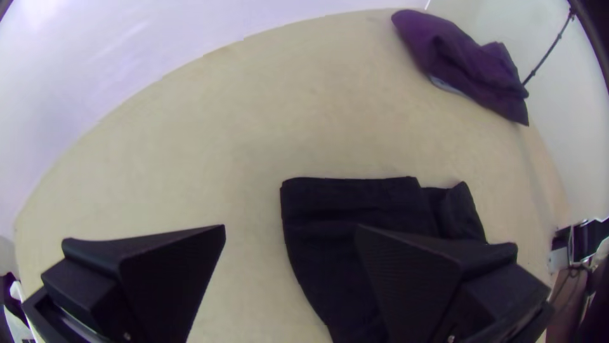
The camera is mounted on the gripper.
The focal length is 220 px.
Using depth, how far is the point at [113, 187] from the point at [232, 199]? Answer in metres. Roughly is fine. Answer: 0.15
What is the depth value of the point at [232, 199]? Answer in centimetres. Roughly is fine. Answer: 20
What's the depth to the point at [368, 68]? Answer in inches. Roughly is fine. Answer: 11
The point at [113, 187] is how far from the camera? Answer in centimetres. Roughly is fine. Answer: 20
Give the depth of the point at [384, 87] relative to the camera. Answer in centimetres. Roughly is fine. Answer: 26
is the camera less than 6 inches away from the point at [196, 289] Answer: Yes
